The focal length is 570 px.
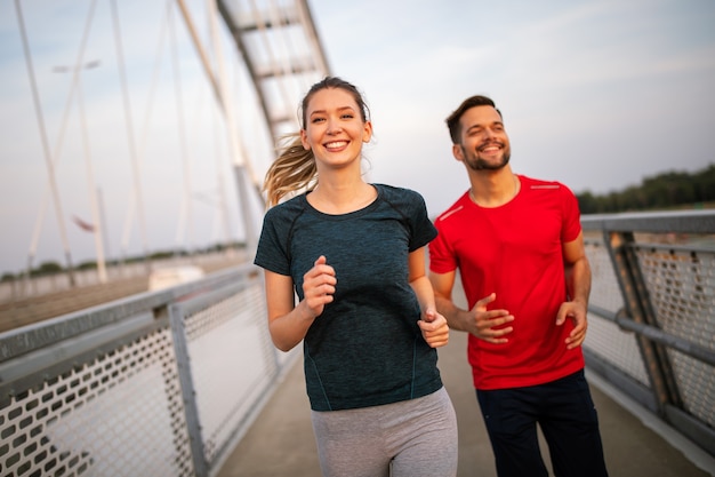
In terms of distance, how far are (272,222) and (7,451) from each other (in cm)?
106

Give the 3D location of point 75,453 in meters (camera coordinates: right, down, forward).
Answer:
(-1.02, 0.78, 2.08)

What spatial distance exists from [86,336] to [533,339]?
1755 millimetres

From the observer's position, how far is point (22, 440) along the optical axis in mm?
1819

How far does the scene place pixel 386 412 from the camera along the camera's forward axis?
1.64m

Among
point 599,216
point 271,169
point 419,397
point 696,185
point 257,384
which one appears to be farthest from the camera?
point 696,185

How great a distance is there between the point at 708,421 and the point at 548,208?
1.51 meters

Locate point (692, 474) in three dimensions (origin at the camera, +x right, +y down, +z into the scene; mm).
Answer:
(1511, 1060, 2584)

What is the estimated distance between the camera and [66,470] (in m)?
2.01

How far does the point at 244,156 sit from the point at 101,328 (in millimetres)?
8957

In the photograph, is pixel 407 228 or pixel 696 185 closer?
pixel 407 228

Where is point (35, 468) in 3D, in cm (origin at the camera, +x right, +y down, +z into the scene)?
(-103, 74, 184)

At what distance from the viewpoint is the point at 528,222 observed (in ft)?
7.14

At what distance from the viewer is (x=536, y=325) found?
213 cm

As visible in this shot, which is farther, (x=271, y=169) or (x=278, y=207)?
(x=271, y=169)

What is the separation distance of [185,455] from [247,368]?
5.01 ft

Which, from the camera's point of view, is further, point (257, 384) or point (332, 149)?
point (257, 384)

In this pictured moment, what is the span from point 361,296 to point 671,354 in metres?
2.33

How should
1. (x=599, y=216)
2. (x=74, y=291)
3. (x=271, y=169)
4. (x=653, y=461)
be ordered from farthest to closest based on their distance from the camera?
(x=74, y=291), (x=599, y=216), (x=653, y=461), (x=271, y=169)

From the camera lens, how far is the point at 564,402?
6.81 ft

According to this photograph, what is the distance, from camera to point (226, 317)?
13.9ft

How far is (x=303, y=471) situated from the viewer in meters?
3.39

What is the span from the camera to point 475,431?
364 centimetres
